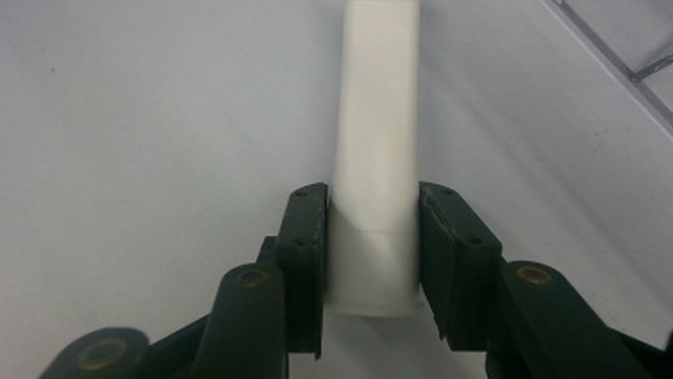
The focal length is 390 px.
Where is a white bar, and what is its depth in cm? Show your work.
Pixel: (375, 147)
Edge pixels: (336, 147), (415, 147)
Apparent size = 415 − 336 = 79 px
Physical size ≈ 1.7 cm
Distance from the camera = focal length × physical size / apparent size = 390 × 1.7 / 79 = 8.4 cm
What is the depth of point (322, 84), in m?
0.12
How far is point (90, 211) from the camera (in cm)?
11.7
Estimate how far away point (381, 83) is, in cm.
8.4
